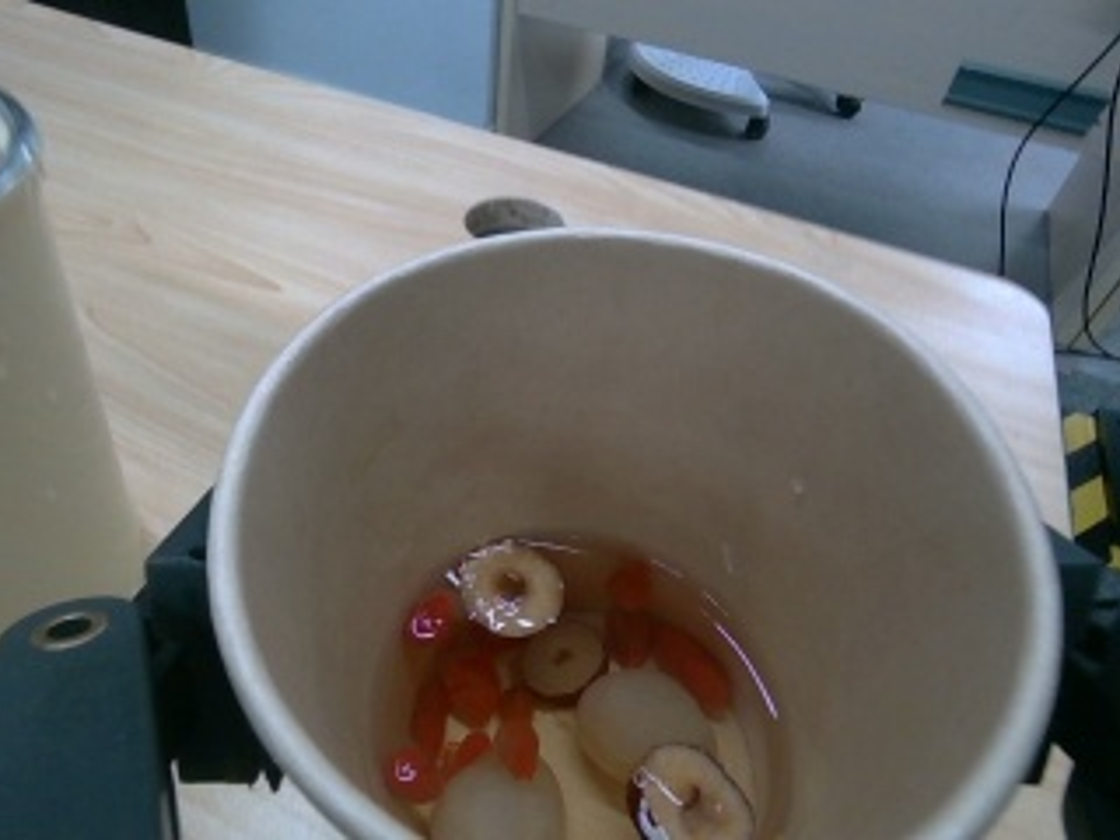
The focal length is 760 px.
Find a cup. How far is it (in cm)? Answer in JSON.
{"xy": [617, 400], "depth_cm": 11.5}
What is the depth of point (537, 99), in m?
1.703
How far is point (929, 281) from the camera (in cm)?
36.9
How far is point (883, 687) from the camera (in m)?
0.083
